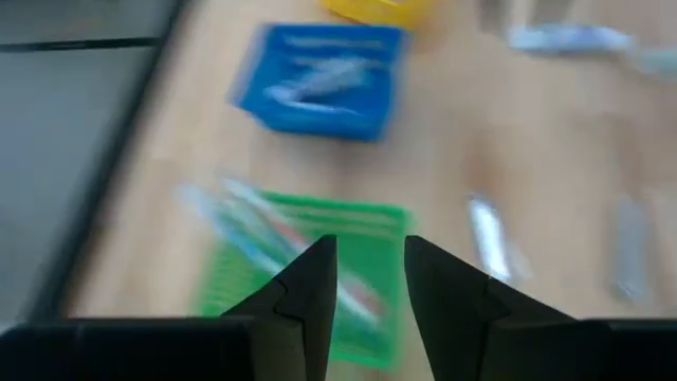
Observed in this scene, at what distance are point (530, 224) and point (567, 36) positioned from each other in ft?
0.736

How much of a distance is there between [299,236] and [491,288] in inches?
8.14

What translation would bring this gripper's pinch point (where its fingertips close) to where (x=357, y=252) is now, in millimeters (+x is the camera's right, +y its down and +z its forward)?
(4, 34, 198)

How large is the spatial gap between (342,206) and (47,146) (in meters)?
2.000

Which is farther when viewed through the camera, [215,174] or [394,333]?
[215,174]

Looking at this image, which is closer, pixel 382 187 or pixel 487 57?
pixel 382 187

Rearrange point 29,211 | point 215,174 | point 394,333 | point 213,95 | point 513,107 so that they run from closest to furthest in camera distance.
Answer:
1. point 394,333
2. point 513,107
3. point 215,174
4. point 213,95
5. point 29,211

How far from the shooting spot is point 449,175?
32.7 cm

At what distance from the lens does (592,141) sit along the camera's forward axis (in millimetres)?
316

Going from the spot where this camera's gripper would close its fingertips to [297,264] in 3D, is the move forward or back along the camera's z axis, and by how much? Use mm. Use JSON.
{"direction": "back", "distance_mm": 26}

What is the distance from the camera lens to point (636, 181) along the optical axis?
0.295m

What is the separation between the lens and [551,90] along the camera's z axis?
0.345 m

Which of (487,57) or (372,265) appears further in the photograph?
(487,57)

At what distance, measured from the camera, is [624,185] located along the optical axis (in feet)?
0.966

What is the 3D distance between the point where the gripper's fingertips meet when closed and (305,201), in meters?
0.171

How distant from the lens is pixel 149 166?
15.46 inches

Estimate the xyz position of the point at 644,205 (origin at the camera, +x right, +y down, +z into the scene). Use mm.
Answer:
(255, 10, 285)

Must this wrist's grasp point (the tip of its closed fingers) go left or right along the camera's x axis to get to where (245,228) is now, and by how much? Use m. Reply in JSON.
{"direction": "left", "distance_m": 0.087}

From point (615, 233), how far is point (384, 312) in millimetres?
204

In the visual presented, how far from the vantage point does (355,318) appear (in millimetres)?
249

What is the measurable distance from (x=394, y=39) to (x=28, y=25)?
2.812 meters

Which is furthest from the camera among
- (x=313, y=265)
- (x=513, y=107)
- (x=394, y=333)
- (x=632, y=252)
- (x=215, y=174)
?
(x=215, y=174)

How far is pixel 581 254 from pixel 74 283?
1.545 feet

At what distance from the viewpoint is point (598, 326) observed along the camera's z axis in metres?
0.035

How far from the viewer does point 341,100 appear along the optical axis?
382 millimetres

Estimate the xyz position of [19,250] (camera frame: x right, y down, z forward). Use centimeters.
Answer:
(-134.3, 23.6, 141.7)

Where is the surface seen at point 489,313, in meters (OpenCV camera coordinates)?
(0.026, 0.021, 0.059)
